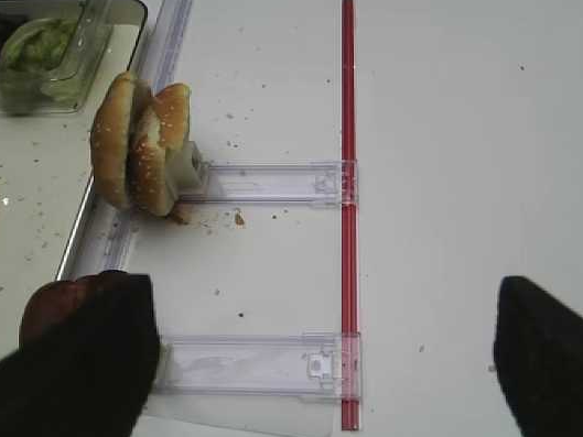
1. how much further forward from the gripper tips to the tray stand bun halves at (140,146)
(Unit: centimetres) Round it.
22 cm
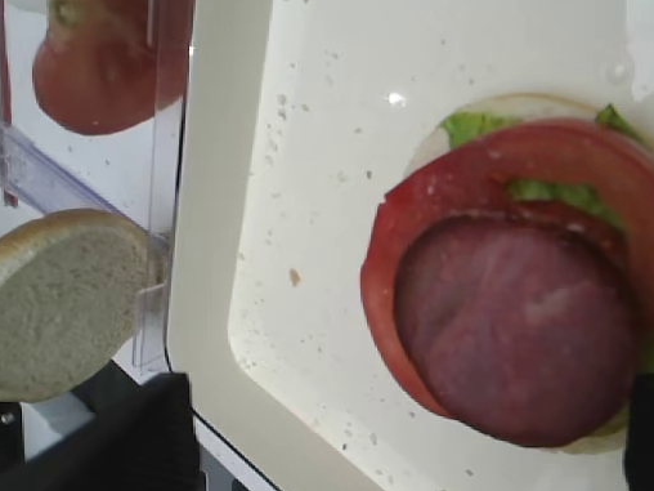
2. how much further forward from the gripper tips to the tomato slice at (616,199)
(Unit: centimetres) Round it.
3 cm
